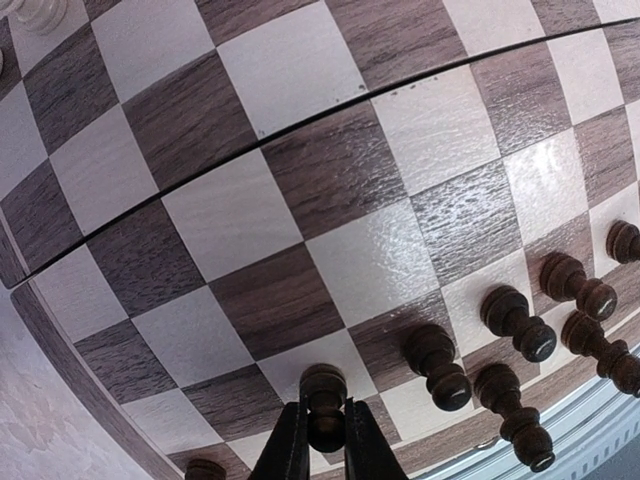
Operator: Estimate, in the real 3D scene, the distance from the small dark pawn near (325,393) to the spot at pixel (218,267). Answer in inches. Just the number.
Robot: 2
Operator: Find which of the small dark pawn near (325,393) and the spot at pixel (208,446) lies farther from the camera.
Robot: spot at pixel (208,446)
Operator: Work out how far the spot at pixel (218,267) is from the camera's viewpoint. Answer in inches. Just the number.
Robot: 4
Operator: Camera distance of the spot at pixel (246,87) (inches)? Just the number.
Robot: 3
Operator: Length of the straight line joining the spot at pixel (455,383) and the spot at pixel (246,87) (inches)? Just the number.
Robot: 4
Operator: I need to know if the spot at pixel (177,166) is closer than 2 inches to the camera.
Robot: no
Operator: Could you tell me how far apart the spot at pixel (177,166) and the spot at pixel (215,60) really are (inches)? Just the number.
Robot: 1
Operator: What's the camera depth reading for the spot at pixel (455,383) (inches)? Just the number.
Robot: 3
